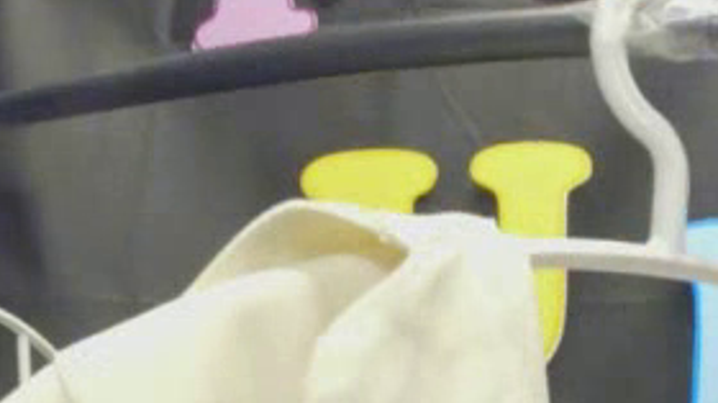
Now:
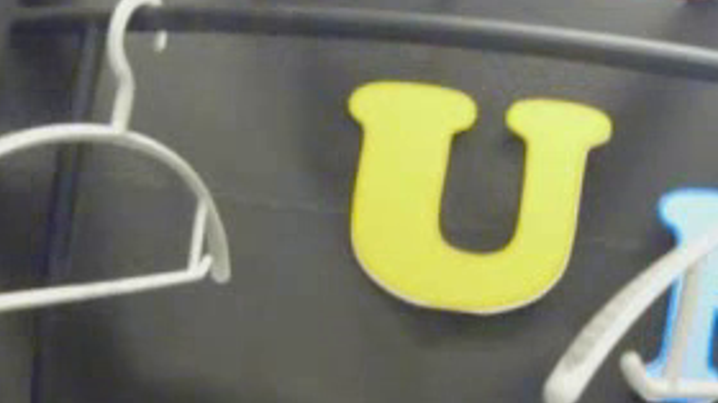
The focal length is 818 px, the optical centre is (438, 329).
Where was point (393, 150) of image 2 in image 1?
hidden
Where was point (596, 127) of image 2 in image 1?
[573, 165]
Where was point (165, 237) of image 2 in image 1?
hidden
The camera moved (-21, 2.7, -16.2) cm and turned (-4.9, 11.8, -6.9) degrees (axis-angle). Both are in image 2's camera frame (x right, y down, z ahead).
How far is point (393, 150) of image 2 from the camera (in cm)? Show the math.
In image 1: hidden, so can't triangulate
Depth by eye: about 104.1 cm
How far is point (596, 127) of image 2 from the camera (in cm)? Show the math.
In image 1: (573, 165)
Lens distortion: too large to triangulate
Depth by eye: about 104.1 cm
